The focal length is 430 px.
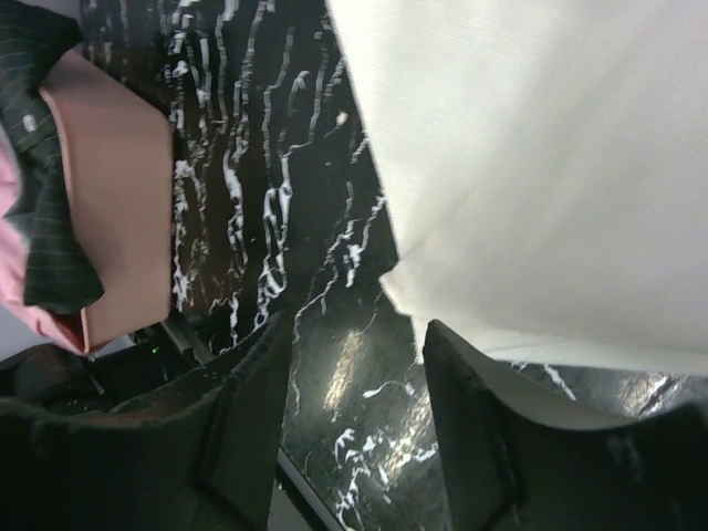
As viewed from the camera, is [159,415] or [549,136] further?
[549,136]

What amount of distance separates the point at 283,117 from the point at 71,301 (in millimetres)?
227

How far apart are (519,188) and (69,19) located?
0.402 meters

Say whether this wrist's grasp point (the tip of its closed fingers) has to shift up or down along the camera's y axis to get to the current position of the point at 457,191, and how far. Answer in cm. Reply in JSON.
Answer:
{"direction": "up", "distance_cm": 5.2}

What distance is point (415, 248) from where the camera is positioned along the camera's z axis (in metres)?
0.205

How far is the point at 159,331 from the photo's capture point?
47.6cm

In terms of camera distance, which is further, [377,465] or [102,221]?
[102,221]

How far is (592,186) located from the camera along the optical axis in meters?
0.145

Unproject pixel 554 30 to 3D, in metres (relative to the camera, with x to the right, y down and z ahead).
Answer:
(0.065, -0.080, 0.143)

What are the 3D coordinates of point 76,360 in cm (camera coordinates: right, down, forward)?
(-26.7, 8.5, 40.7)

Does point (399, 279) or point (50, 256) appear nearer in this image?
point (399, 279)

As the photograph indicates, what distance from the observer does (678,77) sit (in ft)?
0.404

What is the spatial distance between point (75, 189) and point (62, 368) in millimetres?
176

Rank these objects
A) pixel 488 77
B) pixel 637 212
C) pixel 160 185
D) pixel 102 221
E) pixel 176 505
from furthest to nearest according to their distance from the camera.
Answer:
pixel 160 185, pixel 102 221, pixel 488 77, pixel 637 212, pixel 176 505

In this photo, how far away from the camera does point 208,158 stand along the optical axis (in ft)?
1.082

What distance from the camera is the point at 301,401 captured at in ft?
1.028

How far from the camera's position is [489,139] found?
167 millimetres

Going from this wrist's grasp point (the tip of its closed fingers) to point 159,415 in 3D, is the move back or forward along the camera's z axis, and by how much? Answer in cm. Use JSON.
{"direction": "back", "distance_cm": 8.1}

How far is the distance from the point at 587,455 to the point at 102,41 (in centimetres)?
53.4

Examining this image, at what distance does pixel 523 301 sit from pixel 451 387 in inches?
3.02

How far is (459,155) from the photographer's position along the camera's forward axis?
6.99 inches

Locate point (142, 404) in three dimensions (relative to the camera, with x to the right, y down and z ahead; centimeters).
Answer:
(-3.9, 2.4, 7.7)

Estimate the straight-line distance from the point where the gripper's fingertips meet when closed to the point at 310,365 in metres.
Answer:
0.155

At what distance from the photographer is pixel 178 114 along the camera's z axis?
0.347 m

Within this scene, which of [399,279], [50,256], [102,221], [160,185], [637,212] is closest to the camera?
[637,212]

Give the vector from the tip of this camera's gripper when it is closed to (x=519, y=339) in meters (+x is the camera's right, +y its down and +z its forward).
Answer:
(0.067, 0.009, 0.027)

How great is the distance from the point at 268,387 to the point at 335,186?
14.2 cm
